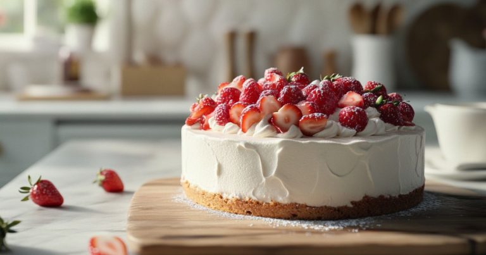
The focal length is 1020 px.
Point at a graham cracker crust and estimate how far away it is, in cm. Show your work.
Location: (304, 209)
Opposite edges: (186, 194), (414, 205)
Apparent size = sqrt((414 - 186)^2 + (205 - 194)^2) = 228 px
True size ≈ 18.9 cm
Distance from the camera = focal length * true size / apparent size = 1020 * 18.9 / 228 = 84.6 cm
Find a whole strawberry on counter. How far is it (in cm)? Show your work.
Location: (42, 193)
Opposite edges: (22, 186), (63, 200)
Apparent size = sqrt((63 - 22)^2 + (200 - 186)^2) = 43 px
True size ≈ 3.7 cm
Distance from the camera = focal length * true size / apparent size = 1020 * 3.7 / 43 = 87.8 cm
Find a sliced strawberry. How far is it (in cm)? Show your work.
Location: (312, 123)
Opposite edges: (299, 128), (326, 118)
Apparent size = sqrt((326 - 299)^2 + (128 - 118)^2) = 29 px
True size ≈ 2.3 cm
Distance from the camera = focal length * true size / apparent size = 1020 * 2.3 / 29 = 80.9 cm
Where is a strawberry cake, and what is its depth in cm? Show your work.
Location: (302, 149)
Opposite edges: (183, 143), (422, 153)
Apparent size = sqrt((422 - 183)^2 + (153 - 143)^2) = 239 px
True size ≈ 20.0 cm
Distance from the camera = focal length * true size / apparent size = 1020 * 20.0 / 239 = 85.4 cm
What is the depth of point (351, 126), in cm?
85.3
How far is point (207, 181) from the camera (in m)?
0.878
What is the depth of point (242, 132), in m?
0.864
